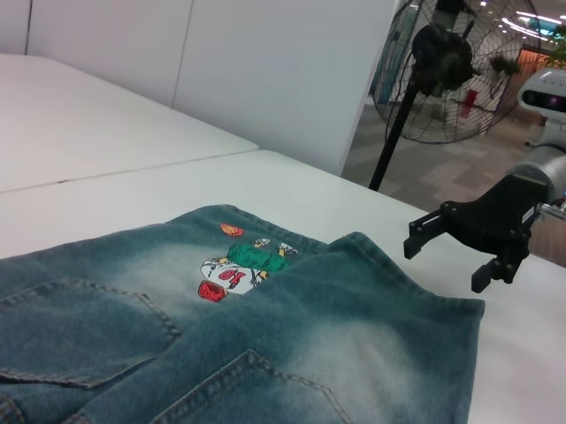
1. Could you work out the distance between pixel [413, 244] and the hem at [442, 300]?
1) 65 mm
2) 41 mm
1)
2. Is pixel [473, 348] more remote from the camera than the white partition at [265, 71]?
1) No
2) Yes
1)
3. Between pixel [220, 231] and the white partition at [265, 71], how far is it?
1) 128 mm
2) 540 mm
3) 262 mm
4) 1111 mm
2)
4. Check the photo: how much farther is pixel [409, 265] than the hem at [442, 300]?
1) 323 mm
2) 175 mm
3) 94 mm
3)
